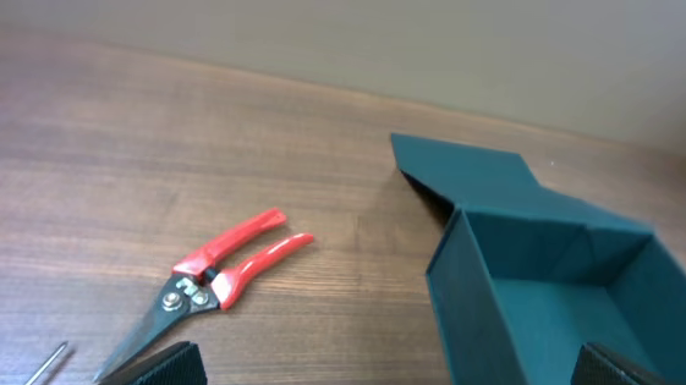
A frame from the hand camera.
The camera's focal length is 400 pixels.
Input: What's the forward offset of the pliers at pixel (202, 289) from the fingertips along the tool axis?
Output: About 6.2 inches.
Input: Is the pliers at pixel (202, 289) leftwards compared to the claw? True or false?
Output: True.
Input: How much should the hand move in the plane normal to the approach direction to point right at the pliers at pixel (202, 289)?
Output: Left by 5.2 inches; down by 3.7 inches.
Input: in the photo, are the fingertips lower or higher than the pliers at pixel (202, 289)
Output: Lower.
